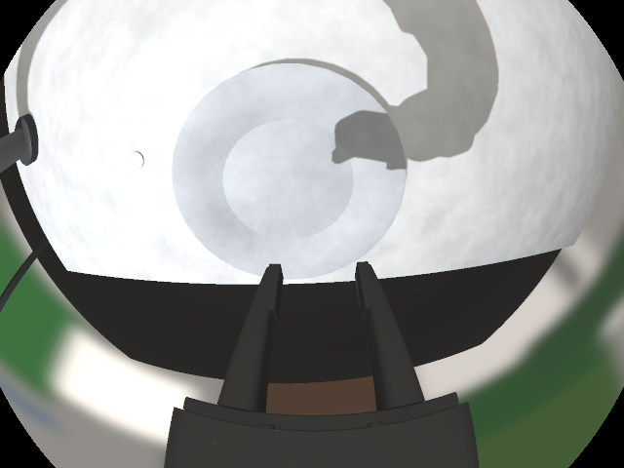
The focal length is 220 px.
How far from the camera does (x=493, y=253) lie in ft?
1.003

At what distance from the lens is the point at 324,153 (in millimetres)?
193

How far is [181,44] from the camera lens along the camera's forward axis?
4.57 inches

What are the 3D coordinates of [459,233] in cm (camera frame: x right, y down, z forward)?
(21.8, -0.1, 26.8)

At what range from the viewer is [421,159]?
0.663 feet

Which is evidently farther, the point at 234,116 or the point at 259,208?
the point at 259,208

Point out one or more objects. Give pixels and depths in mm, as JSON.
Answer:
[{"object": "plate", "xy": [289, 171], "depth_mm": 201}, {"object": "coin", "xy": [136, 160], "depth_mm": 175}]

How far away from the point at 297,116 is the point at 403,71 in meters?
0.110

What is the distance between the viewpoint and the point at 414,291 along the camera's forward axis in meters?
1.910

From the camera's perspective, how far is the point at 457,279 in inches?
74.30

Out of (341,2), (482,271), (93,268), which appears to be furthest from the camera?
(482,271)

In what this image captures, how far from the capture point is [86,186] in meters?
0.180

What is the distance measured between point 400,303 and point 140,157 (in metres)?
2.290

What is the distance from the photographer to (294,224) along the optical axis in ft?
0.784

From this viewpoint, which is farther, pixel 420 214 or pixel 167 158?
pixel 420 214

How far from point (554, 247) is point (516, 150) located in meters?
0.453

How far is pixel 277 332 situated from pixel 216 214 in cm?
230.3

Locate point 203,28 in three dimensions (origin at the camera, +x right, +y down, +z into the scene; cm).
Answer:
(-9.6, -18.2, 11.1)
